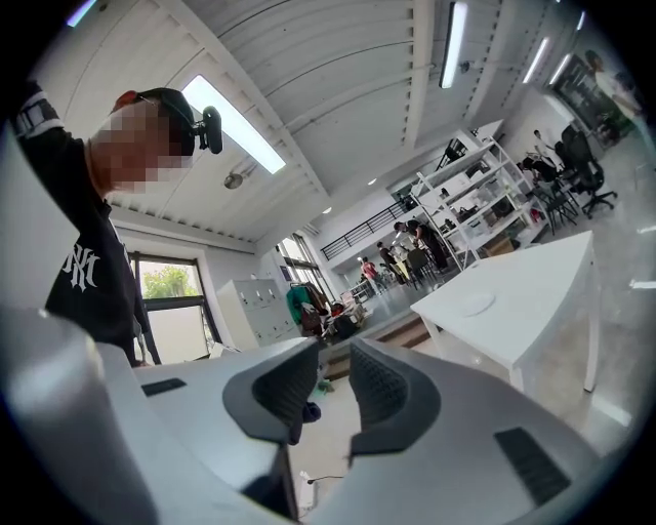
The spot at column 351, row 323: more than 5m from the lens or not? Write 1 for yes and 0 for no.
Answer: 0
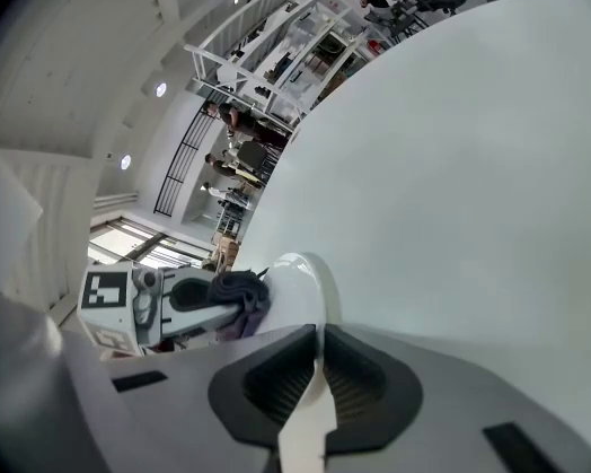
The spot at column 203, row 145: more than 9m from the lens or not? Write 1 for yes and 0 for no.
Answer: 0
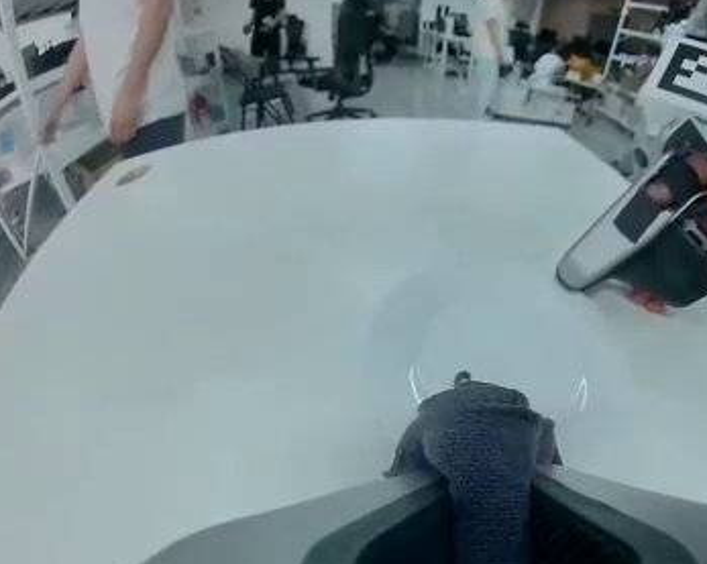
The spot at column 402, row 237: more than 0.13m from the lens or not? Write 1 for yes and 0 for no.
Answer: 1
